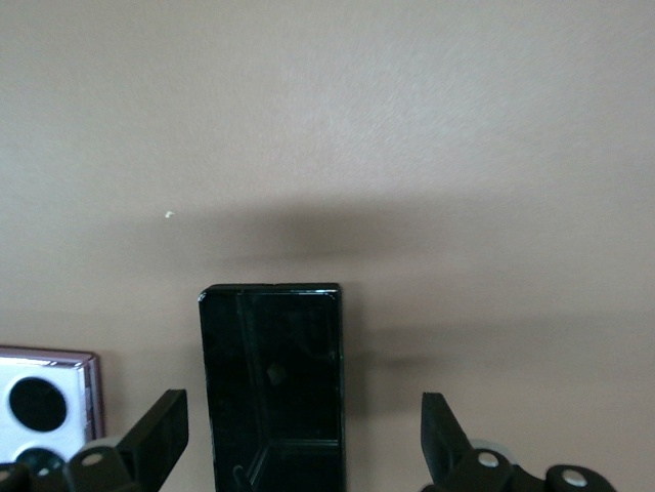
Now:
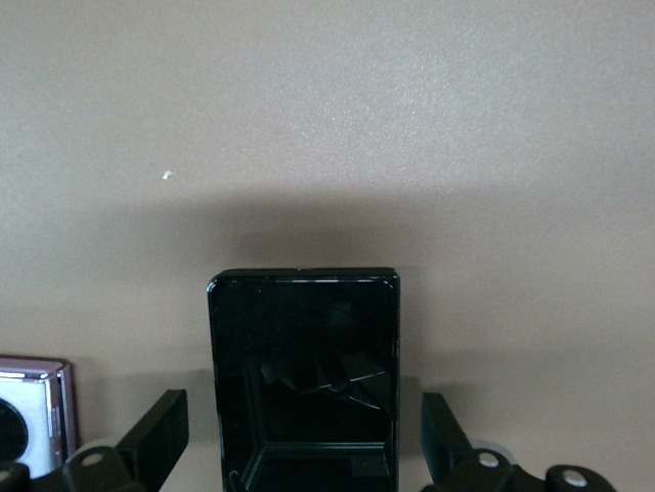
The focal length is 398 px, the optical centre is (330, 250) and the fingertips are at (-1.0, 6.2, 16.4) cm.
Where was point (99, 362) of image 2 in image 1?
[120, 354]
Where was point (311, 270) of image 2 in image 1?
[276, 284]
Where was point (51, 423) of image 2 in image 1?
[84, 400]
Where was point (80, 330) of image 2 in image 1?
[104, 329]
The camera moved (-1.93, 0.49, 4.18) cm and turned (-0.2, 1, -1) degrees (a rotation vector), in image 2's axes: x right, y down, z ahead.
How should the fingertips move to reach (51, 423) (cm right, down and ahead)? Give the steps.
Match in image 1: (84, 400)
Lens distortion: small
Corrected for the turn = (84, 400) rotated by (0.2, -1, 1) degrees = (72, 396)
Disparity in y = 396 - 423 = -27 px
Pixels from centre = 396 - 250 = 146 px
Depth = (focal length × move down - pixels from centre × move ahead) / disparity = (398 × 0.49 - 146 × 4.18) / (-27) = (195.02 - 610.28) / (-27) = -415.26 / (-27) = 15.4 cm
Right of the camera = (x - centre x) × depth / focal length = (51 - 330) × 15.4 / 398 = -10.8 cm
Down from the camera = (y - centre y) × depth / focal length = (423 - 250) × 15.4 / 398 = 6.7 cm
From the fingertips = (right, down, depth) - fingertips = (-10.8, 6.7, 15.4) - (-1.0, 6.2, 16.4) = (-9.8, 0.5, -1.0) cm
If I closed now, would that point be between the fingertips? no
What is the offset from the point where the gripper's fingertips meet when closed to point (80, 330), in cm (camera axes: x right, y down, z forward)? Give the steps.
Match in image 1: (104, 329)
Lens distortion: small
Corrected for the turn = (104, 329) rotated by (0.2, -1, 1) degrees = (94, 324)
Disparity in x = 94 - 80 = 14 px
Pixels from centre = 94 - 330 = -236 px
Depth = (focal length × move right - pixels from centre × move ahead) / disparity = (398 × (-1.93) - (-236) × 4.18) / 14 = (-768.14 - (-986.48)) / 14 = 218.34 / 14 = 15.6 cm
Right of the camera = (x - centre x) × depth / focal length = (80 - 330) × 15.6 / 398 = -9.8 cm
Down from the camera = (y - centre y) × depth / focal length = (330 - 250) × 15.6 / 398 = 3.1 cm
From the fingertips = (right, down, depth) - fingertips = (-9.8, 3.1, 15.6) - (-1.0, 6.2, 16.4) = (-8.8, -3.1, -0.8) cm
If I closed now, would that point be between the fingertips? no
